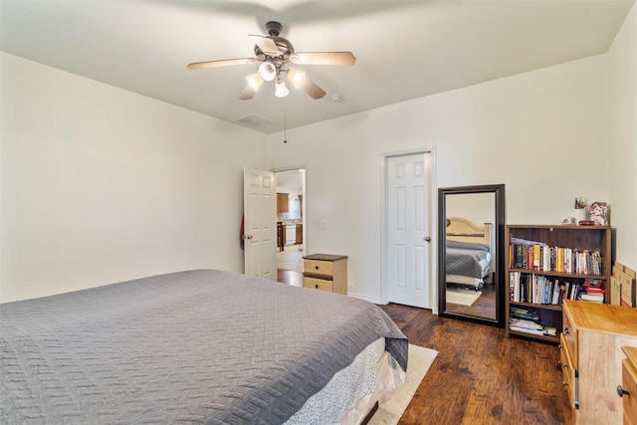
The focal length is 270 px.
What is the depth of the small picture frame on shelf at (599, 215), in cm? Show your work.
Edges: (598, 201), (598, 225)
True size ≈ 20.4 cm
Size in the image = 225 - 201 = 24 px
Depth = focal length * true size / size in the image = 270 * 20.4 / 24 = 229.5 cm
